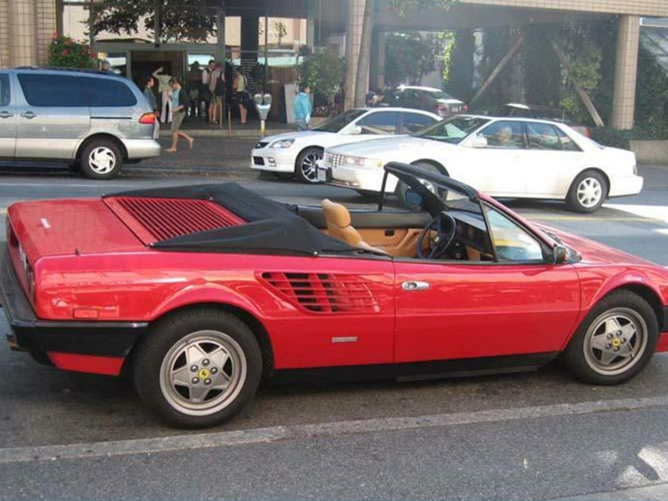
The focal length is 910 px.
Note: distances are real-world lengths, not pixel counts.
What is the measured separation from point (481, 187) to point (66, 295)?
33.3 feet

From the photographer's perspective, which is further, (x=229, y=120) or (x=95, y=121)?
(x=229, y=120)

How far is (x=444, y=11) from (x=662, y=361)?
2128 cm

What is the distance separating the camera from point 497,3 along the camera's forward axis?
23.5m

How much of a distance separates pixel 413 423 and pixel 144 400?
58.8 inches

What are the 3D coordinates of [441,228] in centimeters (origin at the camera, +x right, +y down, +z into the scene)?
(73, -15, 615)

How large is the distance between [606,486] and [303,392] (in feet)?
6.35

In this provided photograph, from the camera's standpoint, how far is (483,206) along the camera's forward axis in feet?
18.4

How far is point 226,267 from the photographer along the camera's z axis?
4.83m

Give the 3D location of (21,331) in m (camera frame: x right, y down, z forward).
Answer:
(-1.55, 0.40, 4.54)

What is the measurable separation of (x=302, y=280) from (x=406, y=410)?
3.47ft

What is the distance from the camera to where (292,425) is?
16.5ft

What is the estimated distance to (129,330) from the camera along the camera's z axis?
461 centimetres

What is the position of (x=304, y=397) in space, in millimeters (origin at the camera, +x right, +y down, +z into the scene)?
(-176, 891, 5497)

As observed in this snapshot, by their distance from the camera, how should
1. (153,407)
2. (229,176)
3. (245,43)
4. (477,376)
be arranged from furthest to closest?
(245,43)
(229,176)
(477,376)
(153,407)

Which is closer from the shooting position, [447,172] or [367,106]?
[447,172]

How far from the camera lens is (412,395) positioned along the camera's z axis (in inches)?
221

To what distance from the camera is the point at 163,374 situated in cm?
472

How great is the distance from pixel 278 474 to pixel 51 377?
191 centimetres

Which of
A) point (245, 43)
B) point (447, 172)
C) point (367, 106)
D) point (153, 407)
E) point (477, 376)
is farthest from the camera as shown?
point (245, 43)

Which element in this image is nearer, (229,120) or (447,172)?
(447,172)

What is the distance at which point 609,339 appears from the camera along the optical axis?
5.84 metres

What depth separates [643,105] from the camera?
2659 cm
